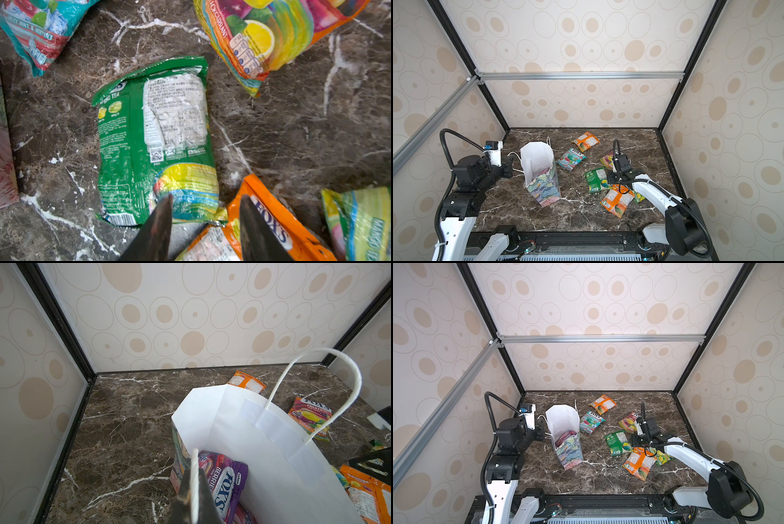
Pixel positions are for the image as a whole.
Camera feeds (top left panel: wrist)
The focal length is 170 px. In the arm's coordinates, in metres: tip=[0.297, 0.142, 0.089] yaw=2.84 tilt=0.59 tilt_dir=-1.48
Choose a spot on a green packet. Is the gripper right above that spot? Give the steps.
Green packet: at (153, 138)
Going straight down, the gripper lands at: (219, 174)
Error right in the image ≈ -0.055 m
Error up in the image ≈ 0.031 m
Image right, in the arm's axes = (cos(yaw), sin(yaw)) = (cos(2.84), sin(2.84)) = (-0.955, 0.297)
Image up, in the arm's axes = (-sin(yaw), cos(yaw)) = (-0.297, -0.955)
Move = error right × image right + error up × image up = -0.055 × (-0.955, 0.297) + 0.031 × (-0.297, -0.955) = (0.043, -0.046) m
New position = tip + move = (0.297, 0.142) + (0.043, -0.046) = (0.340, 0.096) m
Length of the move = √(0.043² + (-0.046)²) = 0.063 m
Lined up (within 0.02 m)? 0.063 ≥ 0.02, so no
